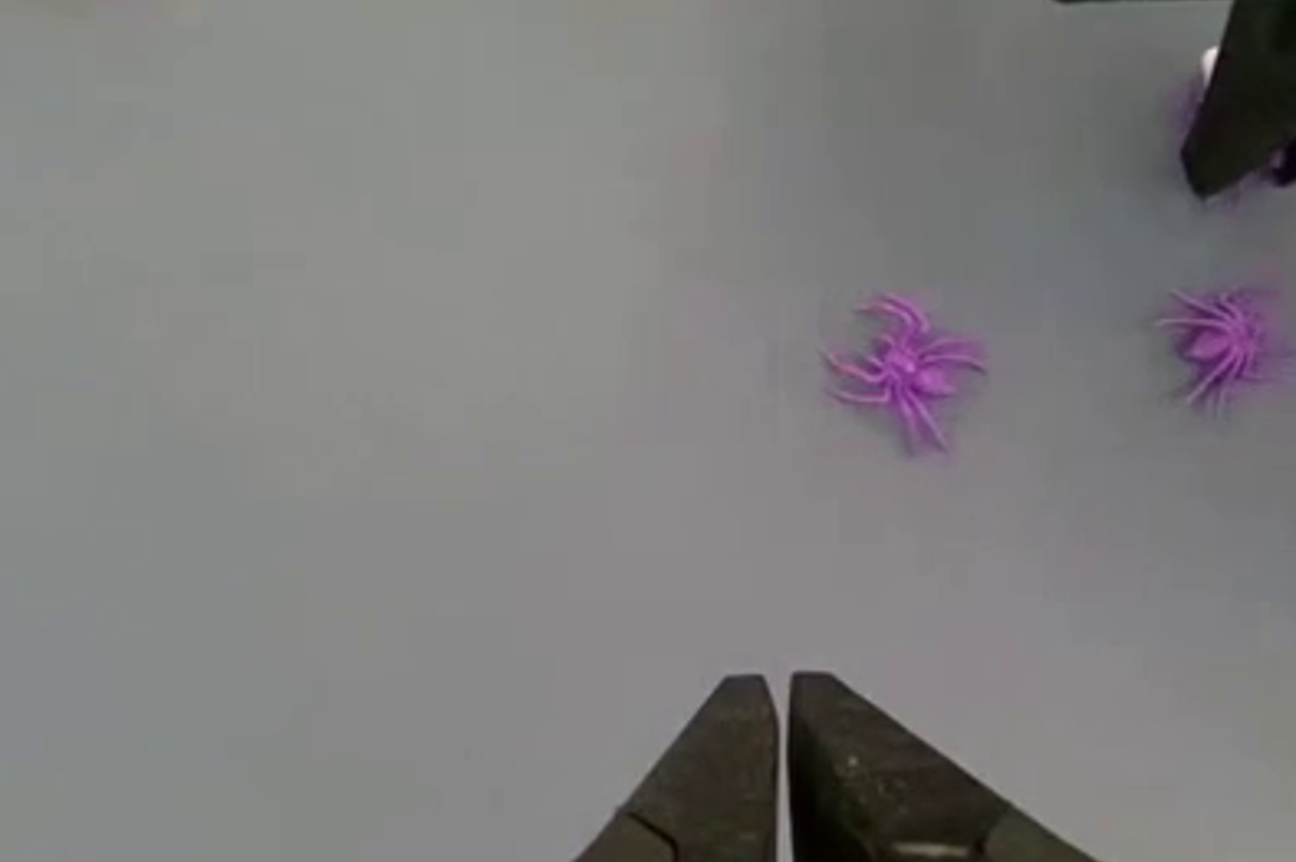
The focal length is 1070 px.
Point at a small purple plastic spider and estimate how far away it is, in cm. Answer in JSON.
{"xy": [1218, 327], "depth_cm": 22.5}
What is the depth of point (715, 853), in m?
0.069
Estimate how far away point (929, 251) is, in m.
0.218
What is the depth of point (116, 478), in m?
0.192
